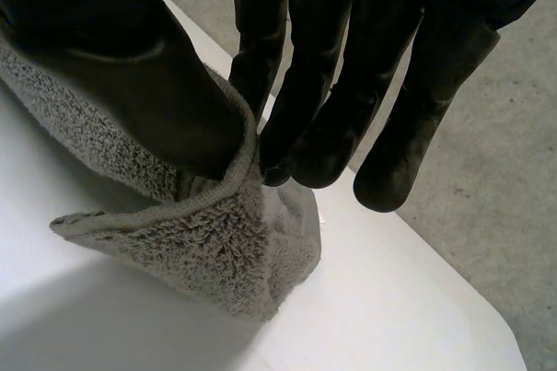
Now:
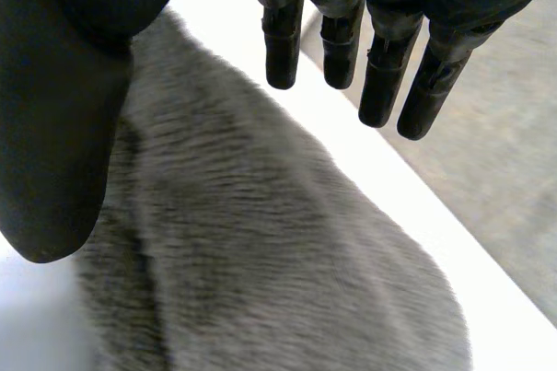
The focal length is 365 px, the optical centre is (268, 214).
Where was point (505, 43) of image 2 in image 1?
out of view
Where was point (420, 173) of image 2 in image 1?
[217, 40]
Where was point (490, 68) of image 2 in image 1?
out of view
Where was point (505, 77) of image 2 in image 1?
out of view
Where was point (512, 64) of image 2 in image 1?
out of view
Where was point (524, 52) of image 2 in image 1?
out of view
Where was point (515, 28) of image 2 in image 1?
out of view
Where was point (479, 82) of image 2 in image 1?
out of view
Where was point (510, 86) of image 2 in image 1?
out of view
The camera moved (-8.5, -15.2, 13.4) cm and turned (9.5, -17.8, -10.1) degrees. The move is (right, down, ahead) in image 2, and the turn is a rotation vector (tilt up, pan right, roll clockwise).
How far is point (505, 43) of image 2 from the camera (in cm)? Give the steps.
Same point in image 1: out of view, so can't triangulate
Depth: about 56.3 cm
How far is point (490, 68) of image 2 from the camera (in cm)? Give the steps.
Same point in image 1: out of view, so can't triangulate
Depth: about 57.8 cm
